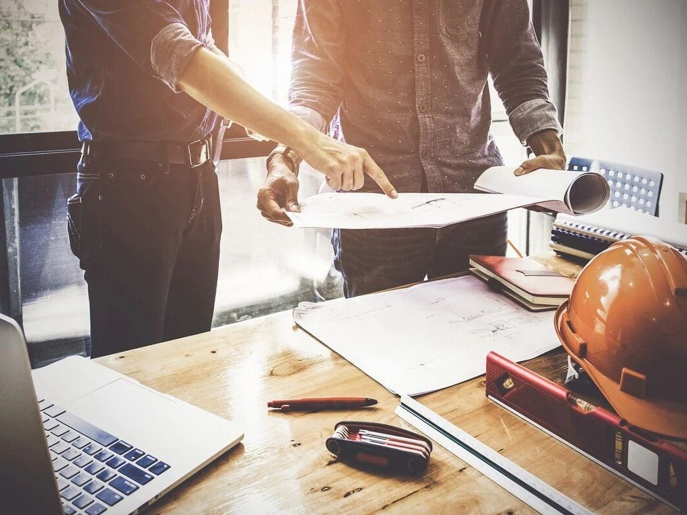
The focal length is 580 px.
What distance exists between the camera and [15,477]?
42cm

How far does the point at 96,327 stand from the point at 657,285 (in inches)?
52.1

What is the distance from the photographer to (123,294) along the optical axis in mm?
1521

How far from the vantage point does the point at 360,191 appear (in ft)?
4.90

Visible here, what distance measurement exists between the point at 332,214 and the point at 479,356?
1.22ft

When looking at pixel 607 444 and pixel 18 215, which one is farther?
pixel 18 215

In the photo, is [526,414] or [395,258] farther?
[395,258]

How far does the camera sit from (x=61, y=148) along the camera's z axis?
79.7 inches

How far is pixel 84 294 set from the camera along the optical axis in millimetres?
2269

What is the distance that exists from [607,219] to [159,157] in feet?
3.80

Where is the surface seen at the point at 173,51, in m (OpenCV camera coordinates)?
(-0.34, -0.41, 1.14)

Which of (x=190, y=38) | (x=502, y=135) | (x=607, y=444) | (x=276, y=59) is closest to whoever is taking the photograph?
(x=607, y=444)

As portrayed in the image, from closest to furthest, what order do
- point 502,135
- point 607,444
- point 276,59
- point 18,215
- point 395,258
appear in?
point 607,444, point 395,258, point 18,215, point 276,59, point 502,135

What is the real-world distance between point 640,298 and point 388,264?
2.50 feet

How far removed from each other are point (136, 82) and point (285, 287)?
152 cm

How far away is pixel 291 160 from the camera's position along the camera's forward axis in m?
1.28

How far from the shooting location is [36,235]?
6.99 ft

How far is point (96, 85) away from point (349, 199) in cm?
72

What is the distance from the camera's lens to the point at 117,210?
4.86 ft

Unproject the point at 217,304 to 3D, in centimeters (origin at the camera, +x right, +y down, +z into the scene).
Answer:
(-57, 21, 263)

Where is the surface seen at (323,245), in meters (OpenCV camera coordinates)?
(-0.10, -0.06, 2.90)

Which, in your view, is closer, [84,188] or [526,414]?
[526,414]

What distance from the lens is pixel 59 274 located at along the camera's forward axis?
2204 millimetres
